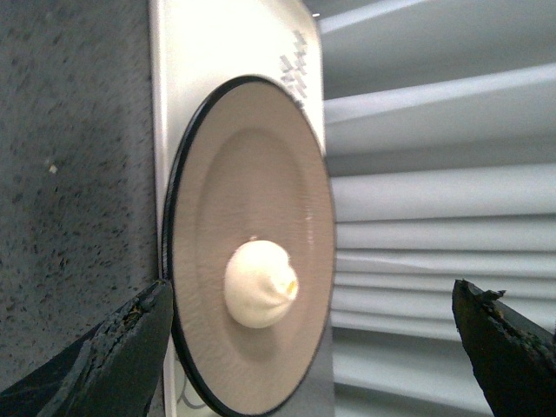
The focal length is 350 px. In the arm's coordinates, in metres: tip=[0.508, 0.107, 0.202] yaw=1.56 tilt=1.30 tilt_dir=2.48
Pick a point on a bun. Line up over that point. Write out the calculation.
Bun: at (258, 284)
Where the gripper would land: (37, 301)
Offset right in the image ≈ 0.096 m
Offset up in the image ≈ 0.019 m
Image right, in the arm's axes = (cos(yaw), sin(yaw)) = (cos(1.56), sin(1.56)) = (0.011, 1.000)
Image up, in the arm's axes = (-sin(yaw), cos(yaw)) = (-1.000, 0.011)
Move = offset right * image right + offset up * image up = 0.096 * (0.011, 1.000) + 0.019 * (-1.000, 0.011) = (-0.018, 0.096) m
New position = tip + move = (0.508, 0.107) + (-0.018, 0.096) = (0.490, 0.203) m
Distance to move = sqrt((-0.018)^2 + 0.096^2) = 0.098 m
Lined up already (within 0.02 m)? 0.098 >= 0.02, so no
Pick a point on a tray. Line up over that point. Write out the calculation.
Tray: at (226, 52)
Where the gripper would land: (37, 301)
Offset right in the image ≈ 0.088 m
Offset up in the image ≈ 0.209 m
Image right, in the arm's axes = (cos(yaw), sin(yaw)) = (cos(1.56), sin(1.56)) = (0.011, 1.000)
Image up, in the arm's axes = (-sin(yaw), cos(yaw)) = (-1.000, 0.011)
Move = offset right * image right + offset up * image up = 0.088 * (0.011, 1.000) + 0.209 * (-1.000, 0.011) = (-0.208, 0.090) m
New position = tip + move = (0.508, 0.107) + (-0.208, 0.090) = (0.300, 0.197) m
Distance to move = sqrt((-0.208)^2 + 0.090^2) = 0.227 m
Lined up already (within 0.02 m)? 0.227 >= 0.02, so no
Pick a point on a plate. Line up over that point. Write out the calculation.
Plate: at (253, 183)
Where the gripper would land: (37, 301)
Offset right in the image ≈ 0.113 m
Offset up in the image ≈ 0.097 m
Image right, in the arm's axes = (cos(yaw), sin(yaw)) = (cos(1.56), sin(1.56)) = (0.011, 1.000)
Image up, in the arm's axes = (-sin(yaw), cos(yaw)) = (-1.000, 0.011)
Move = offset right * image right + offset up * image up = 0.113 * (0.011, 1.000) + 0.097 * (-1.000, 0.011) = (-0.096, 0.114) m
New position = tip + move = (0.508, 0.107) + (-0.096, 0.114) = (0.412, 0.221) m
Distance to move = sqrt((-0.096)^2 + 0.114^2) = 0.149 m
Lined up already (within 0.02 m)? 0.149 >= 0.02, so no
